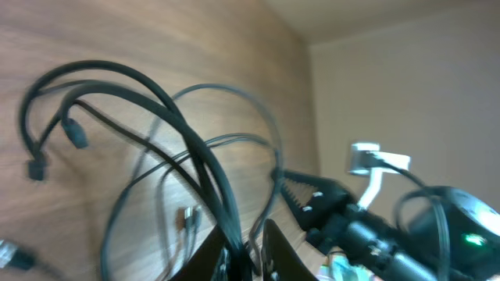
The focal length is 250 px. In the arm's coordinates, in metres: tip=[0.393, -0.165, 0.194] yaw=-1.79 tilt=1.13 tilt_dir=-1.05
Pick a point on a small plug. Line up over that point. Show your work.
Small plug: at (73, 129)
Where the gripper would land: (33, 208)
Gap right in the image ≈ 0.020 m
Gap up in the image ≈ 0.071 m
Image right, in the arm's axes = (cos(yaw), sin(yaw)) = (cos(-1.79), sin(-1.79)) = (-0.217, -0.976)
Image up, in the arm's axes = (-sin(yaw), cos(yaw)) = (0.976, -0.217)
Move = gap right × image right + gap up × image up = 0.020 × (-0.217, -0.976) + 0.071 × (0.976, -0.217) = (0.065, -0.035) m
Goal = tip + move = (0.393, -0.165) + (0.065, -0.035) = (0.458, -0.200) m
Length of the move = √(0.065² + (-0.035)²) = 0.074 m
Lined up already (within 0.02 m)? 0.074 ≥ 0.02, so no
